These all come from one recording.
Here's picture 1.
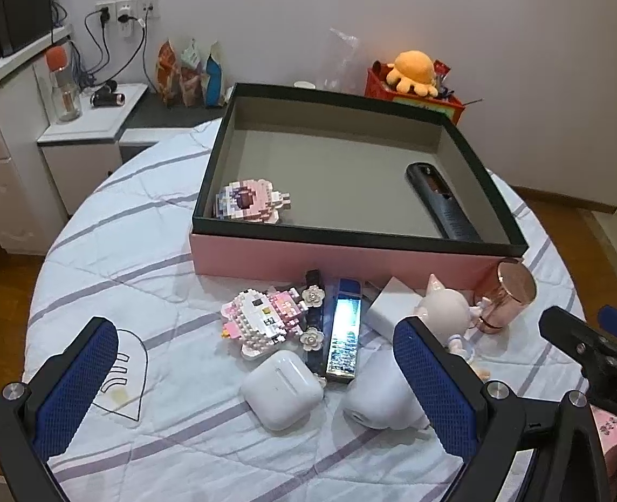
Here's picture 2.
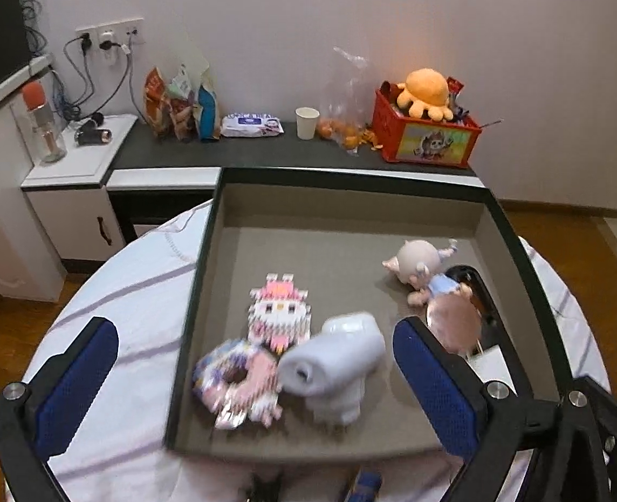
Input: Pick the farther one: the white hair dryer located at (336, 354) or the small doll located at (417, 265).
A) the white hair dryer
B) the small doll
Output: B)
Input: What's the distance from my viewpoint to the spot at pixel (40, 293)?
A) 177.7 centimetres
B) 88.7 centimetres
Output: B)
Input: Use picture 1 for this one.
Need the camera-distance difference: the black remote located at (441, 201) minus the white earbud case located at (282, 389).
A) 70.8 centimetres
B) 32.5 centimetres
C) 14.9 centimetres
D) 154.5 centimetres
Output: C)
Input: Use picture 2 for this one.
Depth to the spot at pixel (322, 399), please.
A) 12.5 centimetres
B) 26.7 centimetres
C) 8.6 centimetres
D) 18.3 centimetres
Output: D)
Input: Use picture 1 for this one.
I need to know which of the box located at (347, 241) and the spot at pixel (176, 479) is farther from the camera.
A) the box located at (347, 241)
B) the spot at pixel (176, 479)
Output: A)
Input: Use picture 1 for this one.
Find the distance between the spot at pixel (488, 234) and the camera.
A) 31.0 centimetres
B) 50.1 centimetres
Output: A)
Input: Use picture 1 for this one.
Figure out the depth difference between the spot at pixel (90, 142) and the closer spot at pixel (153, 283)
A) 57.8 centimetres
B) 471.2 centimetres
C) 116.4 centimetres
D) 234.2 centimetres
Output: A)
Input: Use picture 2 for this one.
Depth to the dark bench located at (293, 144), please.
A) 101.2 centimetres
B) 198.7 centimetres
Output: A)
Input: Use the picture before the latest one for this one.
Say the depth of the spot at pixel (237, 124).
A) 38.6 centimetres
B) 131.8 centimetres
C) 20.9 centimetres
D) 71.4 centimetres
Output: A)
